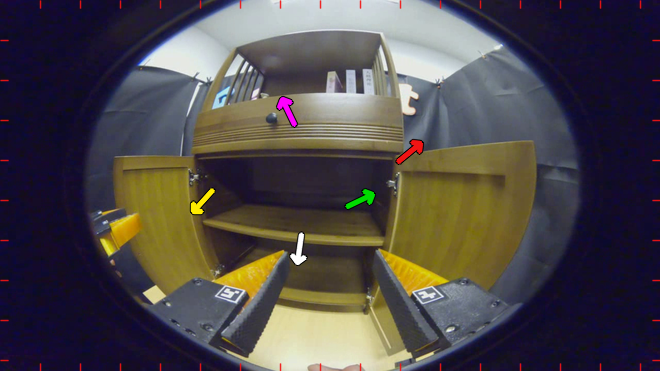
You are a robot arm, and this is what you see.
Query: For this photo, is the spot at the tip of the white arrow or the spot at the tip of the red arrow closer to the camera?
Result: spot at the tip of the white arrow
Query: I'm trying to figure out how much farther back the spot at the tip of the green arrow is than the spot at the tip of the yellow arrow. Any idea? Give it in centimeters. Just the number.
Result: 22.8
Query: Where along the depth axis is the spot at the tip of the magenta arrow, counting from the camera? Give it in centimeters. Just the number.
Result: 31.5
